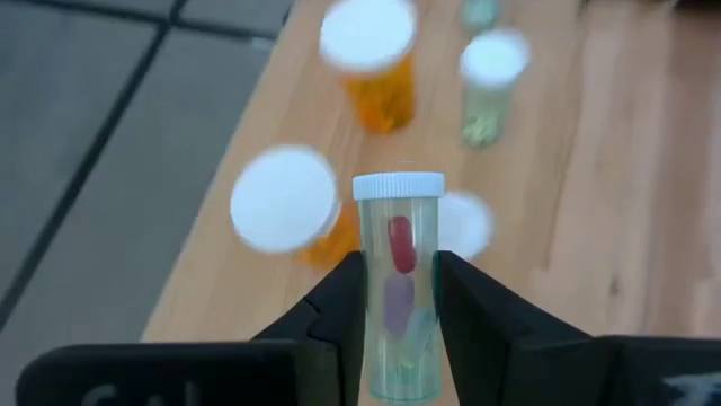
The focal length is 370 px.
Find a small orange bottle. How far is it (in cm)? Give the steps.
Pixel: (291, 218)
Edge pixels: (245, 241), (336, 187)
Size in pixels = √((336 − 245)² + (241 − 187)²) = 106 px
Real size ≈ 4.1 cm
Distance = focal length × real size ÷ size in pixels = 370 × 4.1 ÷ 106 = 14.3 cm
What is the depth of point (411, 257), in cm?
9.7
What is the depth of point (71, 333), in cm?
130.5
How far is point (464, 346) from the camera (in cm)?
7.8
